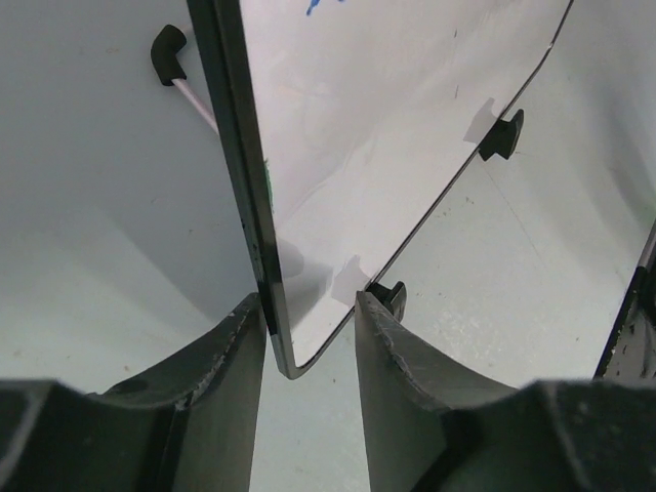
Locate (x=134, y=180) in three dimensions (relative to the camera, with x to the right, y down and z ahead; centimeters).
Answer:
(-8.1, -2.7, 18.2)

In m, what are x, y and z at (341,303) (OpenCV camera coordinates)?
(0.006, 0.024, 0.186)

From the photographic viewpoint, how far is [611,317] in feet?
1.236

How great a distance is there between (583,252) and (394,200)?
25.9cm

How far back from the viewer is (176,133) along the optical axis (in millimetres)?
194

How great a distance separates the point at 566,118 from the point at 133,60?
0.342 meters

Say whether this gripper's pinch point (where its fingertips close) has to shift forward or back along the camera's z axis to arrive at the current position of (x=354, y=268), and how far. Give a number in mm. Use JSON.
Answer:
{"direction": "forward", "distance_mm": 28}

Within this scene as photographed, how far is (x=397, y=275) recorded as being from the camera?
253mm

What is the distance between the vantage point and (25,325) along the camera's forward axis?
0.155 m

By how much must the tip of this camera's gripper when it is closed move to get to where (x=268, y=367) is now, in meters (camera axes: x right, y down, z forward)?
(-0.022, 0.038, 0.056)

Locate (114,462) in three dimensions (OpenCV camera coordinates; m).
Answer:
(-0.021, 0.021, 0.041)

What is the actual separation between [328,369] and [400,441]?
0.520 ft

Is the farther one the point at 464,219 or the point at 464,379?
the point at 464,219

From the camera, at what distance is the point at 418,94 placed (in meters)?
0.149

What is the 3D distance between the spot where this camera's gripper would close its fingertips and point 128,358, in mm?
81

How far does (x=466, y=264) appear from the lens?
28.7 centimetres

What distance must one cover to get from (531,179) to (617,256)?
132mm

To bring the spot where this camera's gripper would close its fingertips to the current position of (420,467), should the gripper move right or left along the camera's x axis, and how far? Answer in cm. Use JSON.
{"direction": "right", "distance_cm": 1.9}

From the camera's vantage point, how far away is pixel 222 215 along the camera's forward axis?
20.1 cm

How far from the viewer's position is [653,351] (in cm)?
40.5

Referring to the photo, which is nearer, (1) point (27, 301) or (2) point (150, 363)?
(1) point (27, 301)

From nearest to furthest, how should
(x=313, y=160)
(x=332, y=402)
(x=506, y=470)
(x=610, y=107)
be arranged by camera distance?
(x=506, y=470) < (x=313, y=160) < (x=332, y=402) < (x=610, y=107)

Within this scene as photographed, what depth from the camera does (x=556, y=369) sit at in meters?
0.326

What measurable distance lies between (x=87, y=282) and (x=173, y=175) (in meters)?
0.057

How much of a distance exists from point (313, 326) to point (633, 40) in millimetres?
510

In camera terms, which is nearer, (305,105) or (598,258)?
(305,105)

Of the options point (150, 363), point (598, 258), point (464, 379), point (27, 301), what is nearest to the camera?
point (464, 379)
